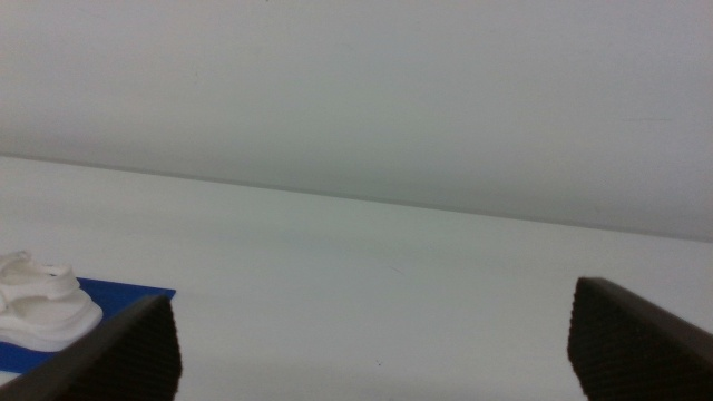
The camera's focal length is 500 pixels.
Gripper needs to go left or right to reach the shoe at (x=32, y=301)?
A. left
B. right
A
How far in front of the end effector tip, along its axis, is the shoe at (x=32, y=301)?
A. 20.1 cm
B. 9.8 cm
A
